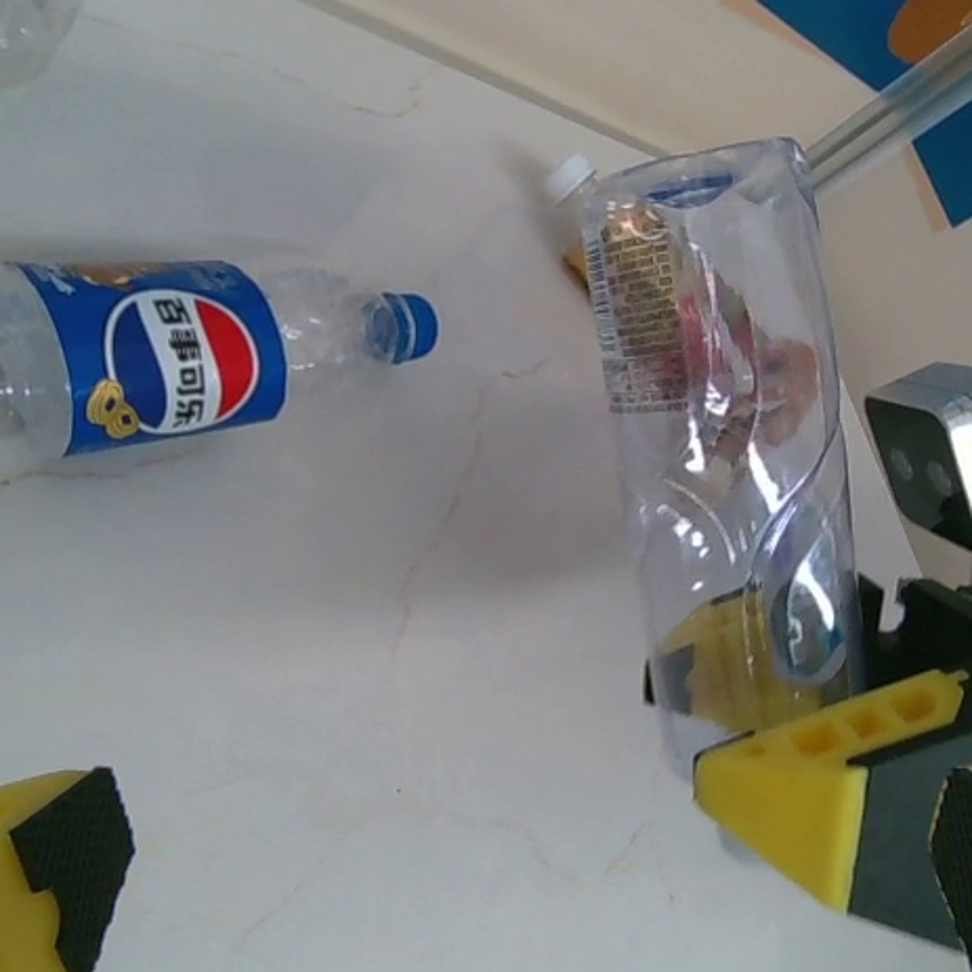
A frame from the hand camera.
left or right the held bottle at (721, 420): right
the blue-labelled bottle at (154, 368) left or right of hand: left
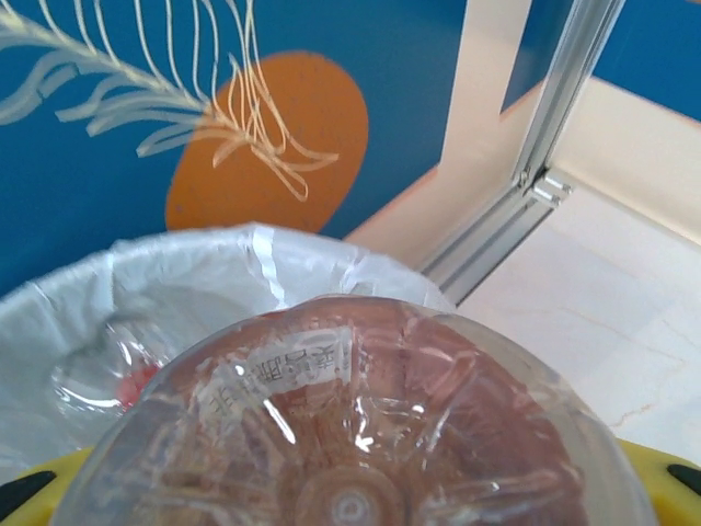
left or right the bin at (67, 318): left
